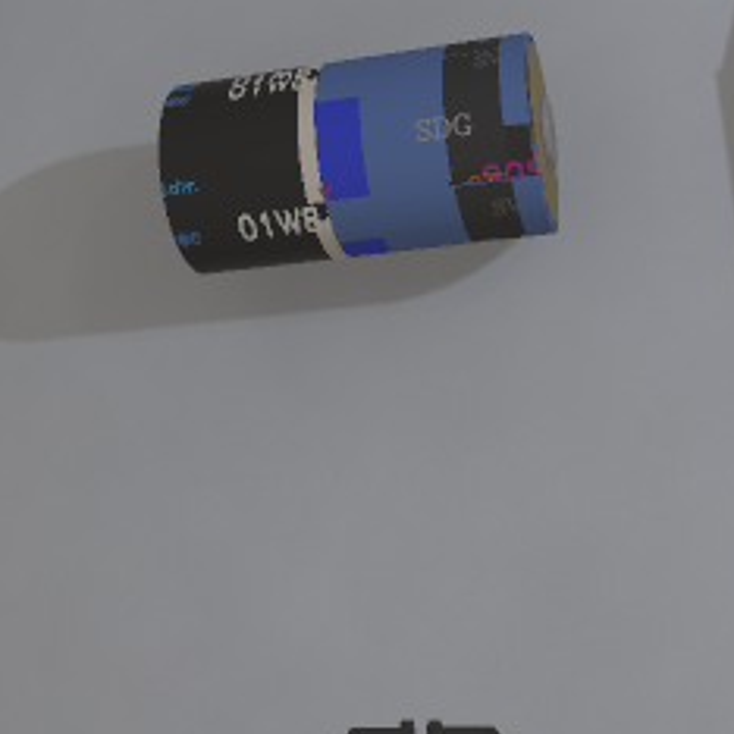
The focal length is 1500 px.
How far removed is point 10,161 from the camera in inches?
11.21

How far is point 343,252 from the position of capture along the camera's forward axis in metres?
0.247

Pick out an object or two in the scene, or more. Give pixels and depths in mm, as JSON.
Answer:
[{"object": "battery", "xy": [362, 158], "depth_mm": 234}]

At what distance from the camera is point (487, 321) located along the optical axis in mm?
258

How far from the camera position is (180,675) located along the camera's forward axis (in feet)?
0.859

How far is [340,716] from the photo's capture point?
0.254 m

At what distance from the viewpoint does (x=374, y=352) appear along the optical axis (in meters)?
0.262

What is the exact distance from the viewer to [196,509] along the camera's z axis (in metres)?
0.265

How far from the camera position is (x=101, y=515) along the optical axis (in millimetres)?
269
